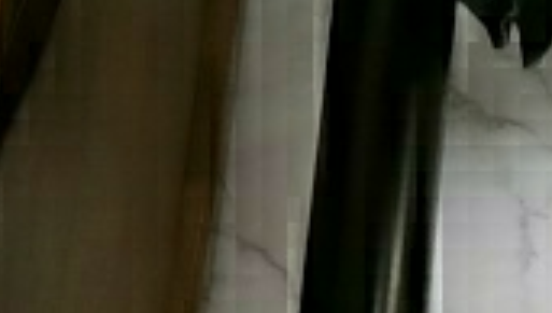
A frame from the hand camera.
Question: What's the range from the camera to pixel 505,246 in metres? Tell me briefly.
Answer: Pixel 505,246 lies at roughly 0.235m from the camera.

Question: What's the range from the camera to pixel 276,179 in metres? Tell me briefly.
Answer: Pixel 276,179 lies at roughly 0.247m from the camera.

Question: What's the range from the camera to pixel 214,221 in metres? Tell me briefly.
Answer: Pixel 214,221 lies at roughly 0.247m from the camera.

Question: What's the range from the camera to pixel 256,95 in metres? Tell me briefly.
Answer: Pixel 256,95 lies at roughly 0.253m from the camera.

